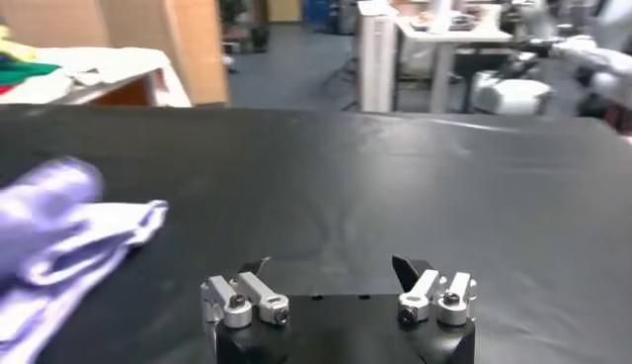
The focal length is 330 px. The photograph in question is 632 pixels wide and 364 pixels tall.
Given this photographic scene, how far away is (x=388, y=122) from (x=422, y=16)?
1.022 meters

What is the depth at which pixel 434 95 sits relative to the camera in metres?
1.424

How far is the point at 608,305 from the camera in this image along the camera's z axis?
10.11 inches

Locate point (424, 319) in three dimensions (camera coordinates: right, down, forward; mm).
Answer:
(48, 60, 148)

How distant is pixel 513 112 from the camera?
8.104 feet

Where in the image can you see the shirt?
(58, 232)

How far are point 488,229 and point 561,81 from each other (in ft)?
12.112

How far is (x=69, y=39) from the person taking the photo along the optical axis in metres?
2.057

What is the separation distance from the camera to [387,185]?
0.404m

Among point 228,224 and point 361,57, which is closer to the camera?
point 228,224

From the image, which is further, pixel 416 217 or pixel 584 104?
pixel 584 104

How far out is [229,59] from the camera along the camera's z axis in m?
4.103

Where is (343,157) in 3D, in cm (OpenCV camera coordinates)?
(3.5, -4.2, 46.3)

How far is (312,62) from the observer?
4.146 meters

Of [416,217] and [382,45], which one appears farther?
[382,45]

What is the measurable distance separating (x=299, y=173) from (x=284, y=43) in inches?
213.85

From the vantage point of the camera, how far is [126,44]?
2116mm

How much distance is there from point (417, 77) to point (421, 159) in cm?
323.5
